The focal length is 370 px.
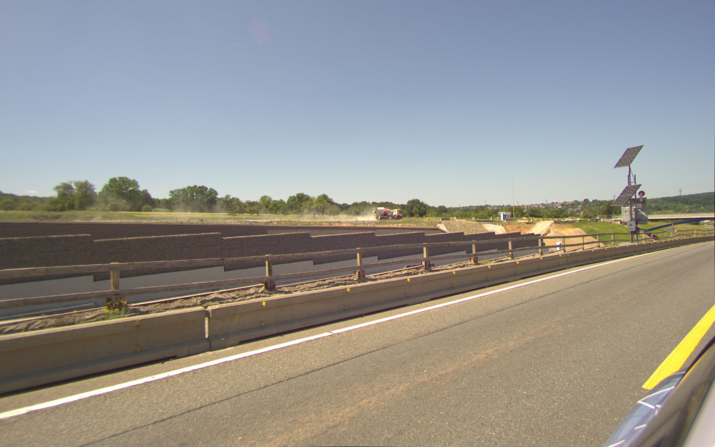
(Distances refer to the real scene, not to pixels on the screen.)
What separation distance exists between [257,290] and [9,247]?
18.3 meters

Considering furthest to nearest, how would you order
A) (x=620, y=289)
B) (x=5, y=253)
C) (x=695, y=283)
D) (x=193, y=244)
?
(x=193, y=244), (x=5, y=253), (x=695, y=283), (x=620, y=289)

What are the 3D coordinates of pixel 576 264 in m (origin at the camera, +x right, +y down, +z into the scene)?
(7.59, 1.47, 12.53)

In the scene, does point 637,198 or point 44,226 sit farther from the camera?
point 44,226

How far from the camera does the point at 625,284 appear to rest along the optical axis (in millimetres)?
8598

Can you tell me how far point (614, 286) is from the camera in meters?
8.40

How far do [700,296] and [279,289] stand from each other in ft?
96.6

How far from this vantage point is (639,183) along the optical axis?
2272 centimetres

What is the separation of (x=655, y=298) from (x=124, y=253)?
3309cm

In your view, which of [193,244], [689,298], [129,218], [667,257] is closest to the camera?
[689,298]

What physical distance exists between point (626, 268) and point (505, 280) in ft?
16.5

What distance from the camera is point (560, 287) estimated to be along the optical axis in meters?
8.20

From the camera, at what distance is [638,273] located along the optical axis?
33.8ft

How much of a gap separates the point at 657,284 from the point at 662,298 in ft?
6.67

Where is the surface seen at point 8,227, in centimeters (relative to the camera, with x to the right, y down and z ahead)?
(-5652, 120, 6064)

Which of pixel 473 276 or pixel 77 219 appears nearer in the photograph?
pixel 473 276

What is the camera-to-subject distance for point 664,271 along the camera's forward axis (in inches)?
428

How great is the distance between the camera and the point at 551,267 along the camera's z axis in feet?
36.8

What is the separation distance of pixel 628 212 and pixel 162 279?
35.2 m

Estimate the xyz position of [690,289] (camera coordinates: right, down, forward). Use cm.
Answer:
(746, 148, 817)

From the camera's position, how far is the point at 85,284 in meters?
27.8

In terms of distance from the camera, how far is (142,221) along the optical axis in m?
75.6

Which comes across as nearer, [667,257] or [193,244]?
[667,257]
